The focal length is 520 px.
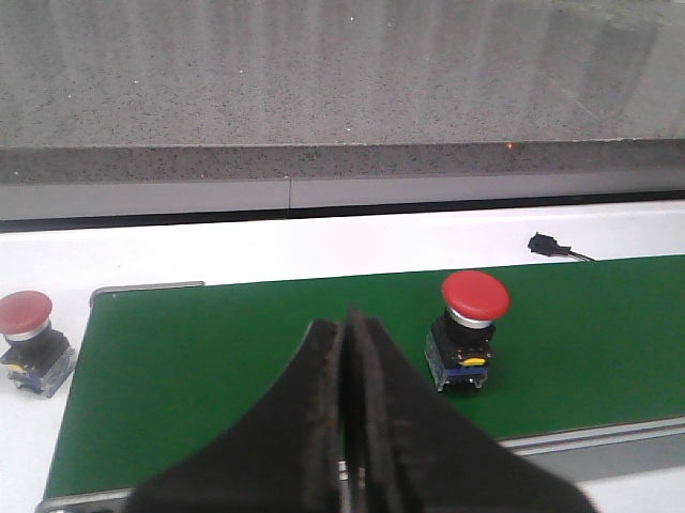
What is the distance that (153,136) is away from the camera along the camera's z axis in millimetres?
510

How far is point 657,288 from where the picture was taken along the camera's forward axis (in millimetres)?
426

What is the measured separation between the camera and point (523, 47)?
81.6 centimetres

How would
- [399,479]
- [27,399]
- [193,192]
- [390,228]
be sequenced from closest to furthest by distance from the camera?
[399,479] < [27,399] < [193,192] < [390,228]

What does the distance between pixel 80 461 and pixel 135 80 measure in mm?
448

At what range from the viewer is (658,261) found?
0.453m

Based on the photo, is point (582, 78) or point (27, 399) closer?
point (27, 399)

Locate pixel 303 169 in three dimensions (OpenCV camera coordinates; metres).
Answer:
(-0.041, -0.066, 0.541)

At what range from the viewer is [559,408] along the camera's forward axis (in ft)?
1.089

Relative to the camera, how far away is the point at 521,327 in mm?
385

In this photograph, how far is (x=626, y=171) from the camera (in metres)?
0.636

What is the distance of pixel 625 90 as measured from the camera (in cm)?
70.3

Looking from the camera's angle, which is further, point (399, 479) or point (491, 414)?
point (491, 414)

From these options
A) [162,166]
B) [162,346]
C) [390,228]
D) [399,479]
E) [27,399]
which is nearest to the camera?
[399,479]

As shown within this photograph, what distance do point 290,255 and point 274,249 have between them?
2.0 cm

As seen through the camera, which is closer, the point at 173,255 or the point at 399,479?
the point at 399,479

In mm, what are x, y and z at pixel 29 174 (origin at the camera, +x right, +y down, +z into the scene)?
(-293, -54, 494)

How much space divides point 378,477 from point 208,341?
0.302 metres

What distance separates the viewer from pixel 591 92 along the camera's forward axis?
2.255 ft

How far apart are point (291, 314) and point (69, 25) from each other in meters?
0.598

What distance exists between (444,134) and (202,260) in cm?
28.5

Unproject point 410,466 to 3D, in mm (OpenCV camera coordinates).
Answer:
(8, 28, 63)

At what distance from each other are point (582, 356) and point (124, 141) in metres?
0.430
